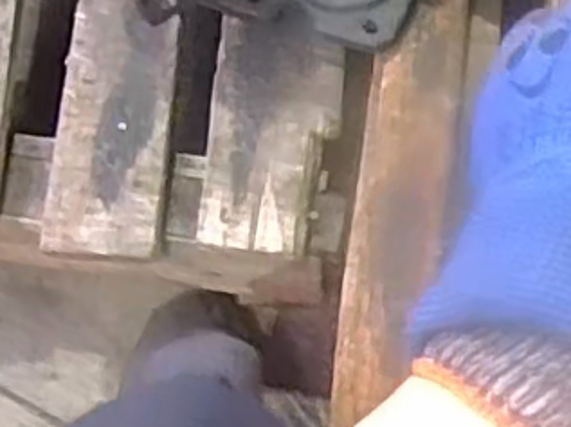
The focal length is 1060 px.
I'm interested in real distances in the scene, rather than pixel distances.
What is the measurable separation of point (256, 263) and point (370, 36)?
0.519 ft

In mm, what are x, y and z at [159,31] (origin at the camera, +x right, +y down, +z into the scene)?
(-80, -116, 677)

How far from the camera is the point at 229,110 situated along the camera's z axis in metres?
0.668

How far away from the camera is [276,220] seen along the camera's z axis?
64.6cm

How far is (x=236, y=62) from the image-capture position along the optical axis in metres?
0.673

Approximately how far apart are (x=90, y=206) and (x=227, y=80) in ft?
0.377

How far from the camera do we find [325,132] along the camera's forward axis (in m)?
0.667

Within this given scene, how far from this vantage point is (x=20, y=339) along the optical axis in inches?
30.65

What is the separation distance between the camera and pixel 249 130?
2.183 ft

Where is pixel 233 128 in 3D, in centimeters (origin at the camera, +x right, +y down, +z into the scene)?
(-3.2, -5.3, 66.6)

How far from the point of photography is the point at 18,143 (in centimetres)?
69.6

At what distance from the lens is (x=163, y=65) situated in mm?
674

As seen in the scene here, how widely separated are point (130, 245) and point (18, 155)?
102mm

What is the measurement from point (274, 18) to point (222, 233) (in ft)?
0.456

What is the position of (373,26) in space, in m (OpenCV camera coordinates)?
(0.055, -0.118, 0.660)

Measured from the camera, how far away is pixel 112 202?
660 millimetres
